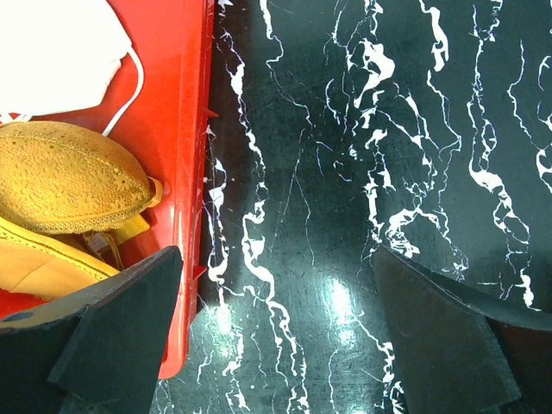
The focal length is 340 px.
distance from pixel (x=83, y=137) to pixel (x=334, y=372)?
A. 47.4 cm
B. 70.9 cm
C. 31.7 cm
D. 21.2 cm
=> C
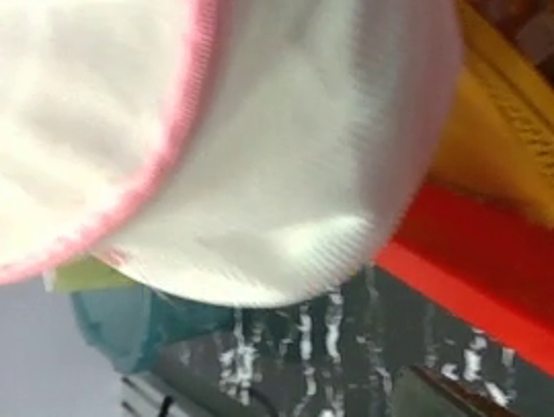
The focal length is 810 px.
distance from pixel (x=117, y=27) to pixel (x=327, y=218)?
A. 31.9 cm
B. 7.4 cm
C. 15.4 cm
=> B
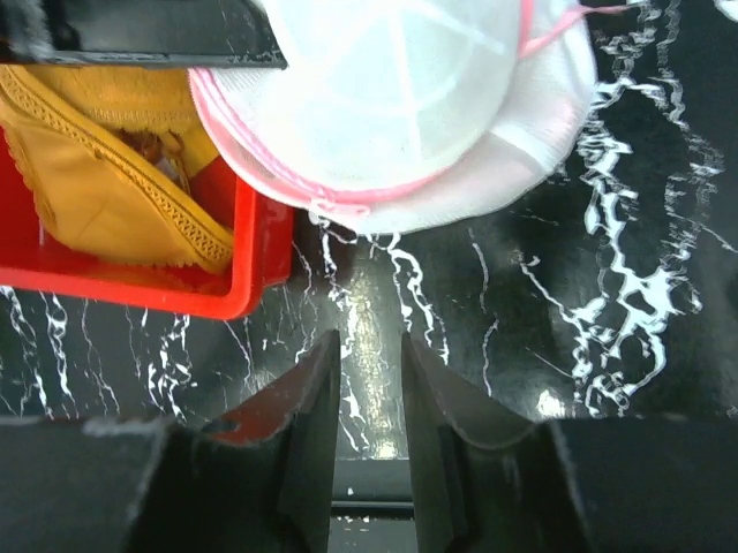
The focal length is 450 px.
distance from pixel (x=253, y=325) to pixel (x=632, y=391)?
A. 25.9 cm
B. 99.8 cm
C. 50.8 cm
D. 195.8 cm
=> A
